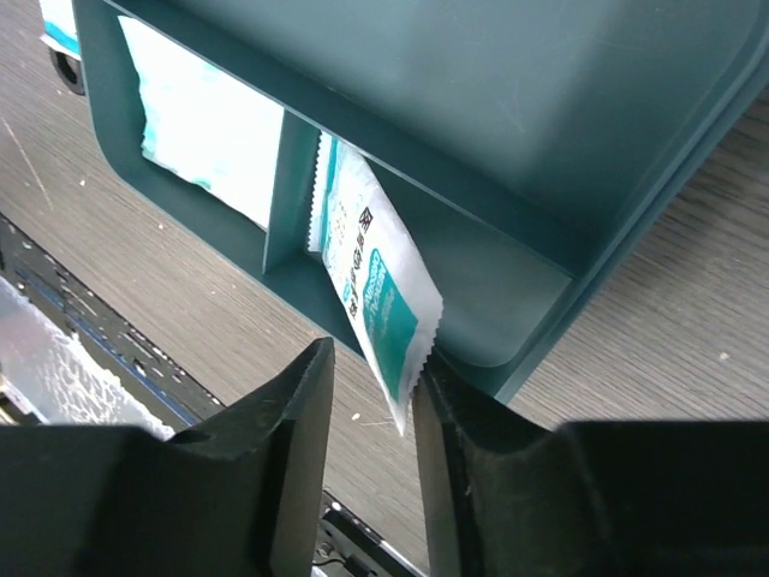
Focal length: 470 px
[INFO] left or right the tray located at column 530, row 132: right
[INFO] the blue-and-white pack located at column 388, row 293 distance (gripper tips) (inches): 1
